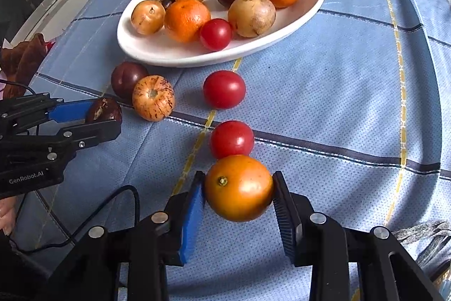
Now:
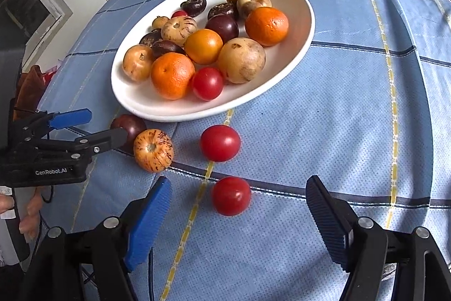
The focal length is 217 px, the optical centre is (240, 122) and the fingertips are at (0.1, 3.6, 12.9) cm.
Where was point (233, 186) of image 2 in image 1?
[235, 132]
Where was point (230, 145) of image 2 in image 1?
[235, 91]
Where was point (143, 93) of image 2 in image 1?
[149, 43]
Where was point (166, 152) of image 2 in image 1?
[168, 100]
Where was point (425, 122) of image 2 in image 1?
[433, 91]
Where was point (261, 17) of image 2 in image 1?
out of view
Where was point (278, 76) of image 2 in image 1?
[288, 28]
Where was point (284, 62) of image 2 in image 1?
[294, 19]
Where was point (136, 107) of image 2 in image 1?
[140, 53]
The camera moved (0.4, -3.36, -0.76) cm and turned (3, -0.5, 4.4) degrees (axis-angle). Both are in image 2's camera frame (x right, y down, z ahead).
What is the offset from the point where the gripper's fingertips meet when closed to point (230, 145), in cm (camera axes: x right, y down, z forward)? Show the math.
Same point in image 1: (235, 91)
Lens distortion: small
With the camera's turn undone = (235, 91) rotated by (-3, 0.5, -4.4) degrees = (235, 103)
Shift in y = 103 − 145 = -42 px
Pixels from centre = 103 − 122 = -19 px
Depth = (focal length × move down − pixels from centre × move ahead) / shift = (217 × (-3.36) − (-19) × (-0.76)) / (-42) = (-729.12 − 14.44) / (-42) = -743.56 / (-42) = 17.7 cm
Right of the camera = (x − centre x) × depth / focal length = (230 − 240) × 17.7 / 217 = -0.8 cm
Down from the camera = (y − centre y) × depth / focal length = (145 − 122) × 17.7 / 217 = 1.9 cm
Offset = (right, down, depth) − fingertips = (-0.8, 1.9, 17.7) − (0.1, 3.6, 12.9) = (-0.9, -1.7, 4.8) cm
Between the fingers? no
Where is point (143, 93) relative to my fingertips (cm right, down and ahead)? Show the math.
Same point in image 1: (149, 43)
Lens distortion: too large to triangulate
Depth by eye ≈ 23.5 cm
Right of the camera ≈ -11.2 cm
Down from the camera ≈ -3.4 cm
Offset = (right, down, depth) − fingertips = (-11.2, -3.4, 23.5) − (0.1, 3.6, 12.9) = (-11.3, -7.0, 10.6) cm
Between the fingers? no
